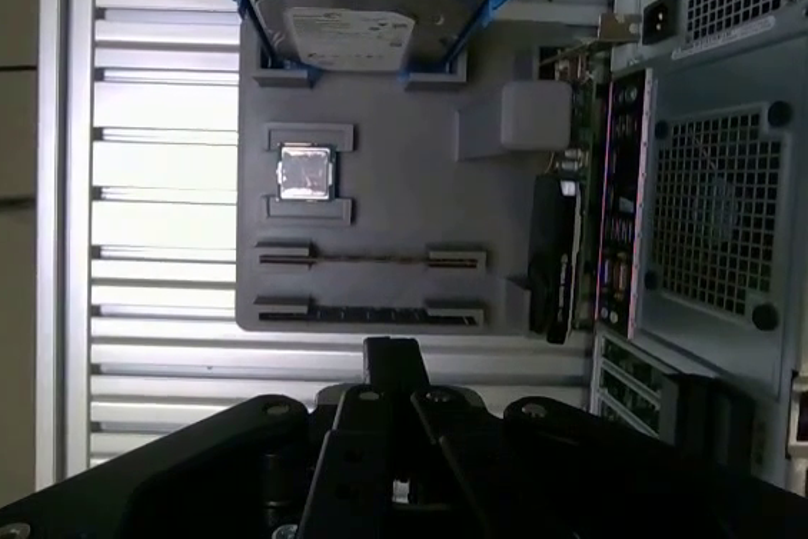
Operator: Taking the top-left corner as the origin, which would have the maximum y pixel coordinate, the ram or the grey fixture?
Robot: the ram
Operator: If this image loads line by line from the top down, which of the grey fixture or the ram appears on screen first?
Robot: the grey fixture
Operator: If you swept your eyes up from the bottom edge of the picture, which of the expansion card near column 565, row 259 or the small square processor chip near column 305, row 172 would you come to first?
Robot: the expansion card
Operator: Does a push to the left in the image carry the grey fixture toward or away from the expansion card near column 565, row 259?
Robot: away from
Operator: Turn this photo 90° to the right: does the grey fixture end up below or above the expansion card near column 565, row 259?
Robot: above
